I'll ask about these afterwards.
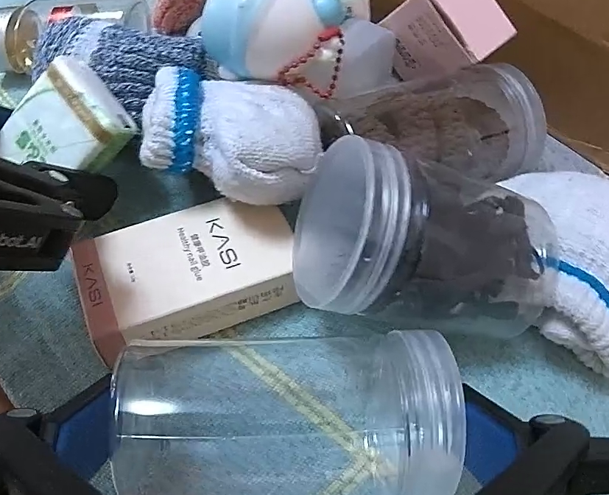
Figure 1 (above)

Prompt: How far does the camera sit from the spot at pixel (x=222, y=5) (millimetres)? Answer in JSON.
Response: {"estimate_mm": 185}

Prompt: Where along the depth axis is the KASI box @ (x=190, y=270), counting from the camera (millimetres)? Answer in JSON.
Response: {"estimate_mm": 181}

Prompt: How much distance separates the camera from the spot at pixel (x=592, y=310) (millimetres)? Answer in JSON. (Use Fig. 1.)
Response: {"estimate_mm": 165}

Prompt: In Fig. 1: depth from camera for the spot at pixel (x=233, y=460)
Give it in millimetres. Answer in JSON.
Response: {"estimate_mm": 111}

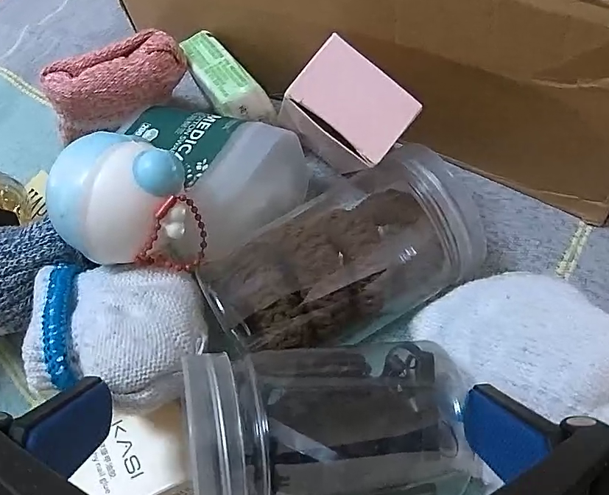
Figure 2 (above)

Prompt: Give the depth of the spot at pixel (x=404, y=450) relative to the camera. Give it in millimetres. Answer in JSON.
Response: {"estimate_mm": 132}

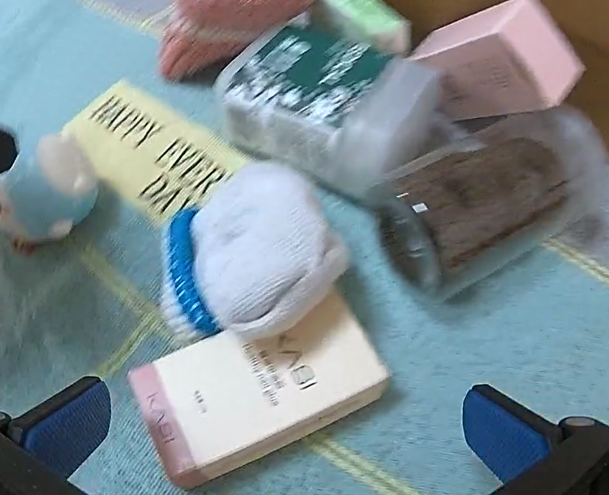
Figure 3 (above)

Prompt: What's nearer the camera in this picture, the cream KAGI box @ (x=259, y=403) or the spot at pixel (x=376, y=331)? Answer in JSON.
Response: {"estimate": "cream KAGI box @ (x=259, y=403)"}

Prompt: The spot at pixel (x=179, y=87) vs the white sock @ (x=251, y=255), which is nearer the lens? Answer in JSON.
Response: {"estimate": "white sock @ (x=251, y=255)"}

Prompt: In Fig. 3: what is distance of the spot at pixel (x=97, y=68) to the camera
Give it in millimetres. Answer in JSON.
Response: {"estimate_mm": 286}

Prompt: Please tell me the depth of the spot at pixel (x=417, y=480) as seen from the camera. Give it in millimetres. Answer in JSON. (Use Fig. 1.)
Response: {"estimate_mm": 114}

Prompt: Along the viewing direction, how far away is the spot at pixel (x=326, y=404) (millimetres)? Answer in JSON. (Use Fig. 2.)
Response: {"estimate_mm": 133}

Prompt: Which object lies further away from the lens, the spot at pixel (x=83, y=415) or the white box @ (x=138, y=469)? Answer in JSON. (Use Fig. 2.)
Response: {"estimate": "white box @ (x=138, y=469)"}

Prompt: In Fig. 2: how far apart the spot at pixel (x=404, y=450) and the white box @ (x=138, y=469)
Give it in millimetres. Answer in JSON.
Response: {"estimate_mm": 89}

